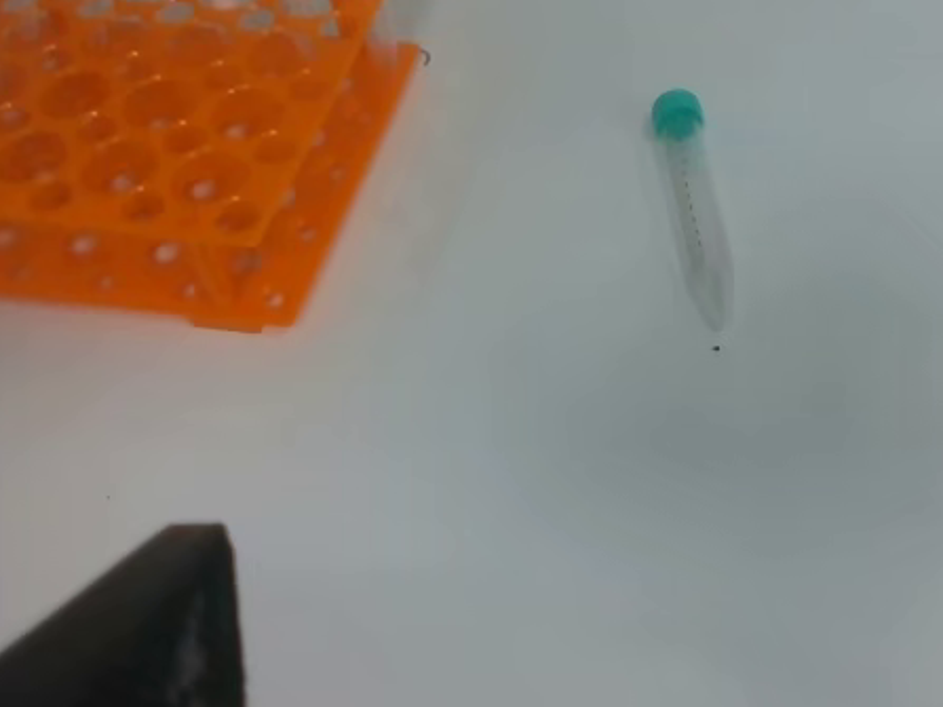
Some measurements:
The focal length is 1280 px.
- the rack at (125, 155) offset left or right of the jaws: left: 6.2 in
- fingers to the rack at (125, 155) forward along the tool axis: 13.1 in
